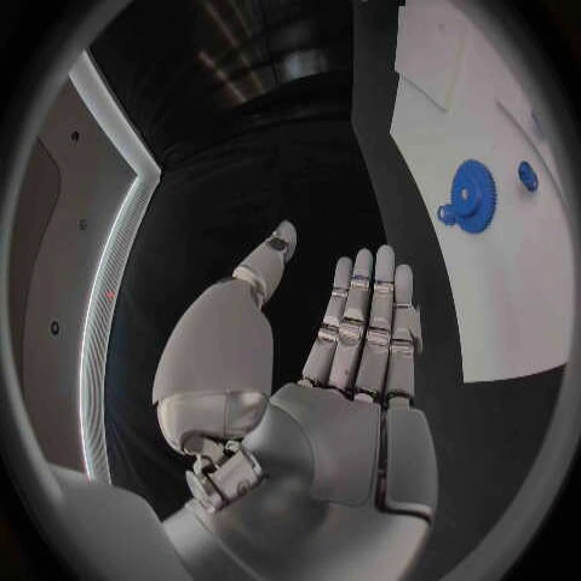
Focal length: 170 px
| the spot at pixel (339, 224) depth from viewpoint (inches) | 27.4 |
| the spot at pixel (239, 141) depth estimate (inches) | 42.5 |
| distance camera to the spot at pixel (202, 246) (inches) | 33.1 |
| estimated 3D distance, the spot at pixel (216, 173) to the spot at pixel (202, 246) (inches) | 20.8 |
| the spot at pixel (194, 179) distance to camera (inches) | 42.5 |
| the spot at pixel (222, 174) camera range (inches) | 39.3 |
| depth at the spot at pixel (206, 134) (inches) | 41.5 |
